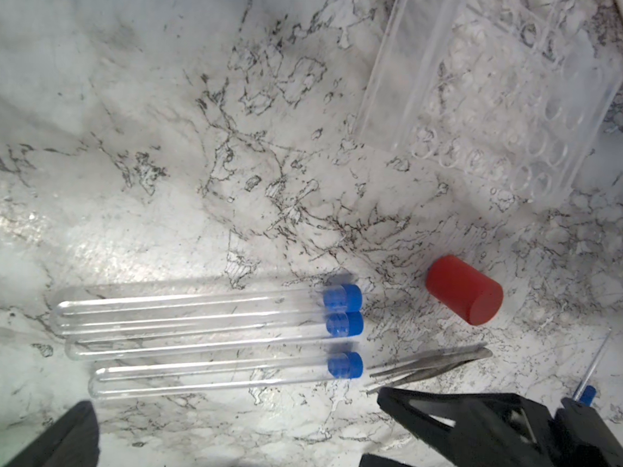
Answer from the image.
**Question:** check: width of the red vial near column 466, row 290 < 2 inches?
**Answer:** Yes.

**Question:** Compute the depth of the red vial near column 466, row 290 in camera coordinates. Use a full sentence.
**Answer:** The range from the camera to the red vial near column 466, row 290 is 8.8 inches.

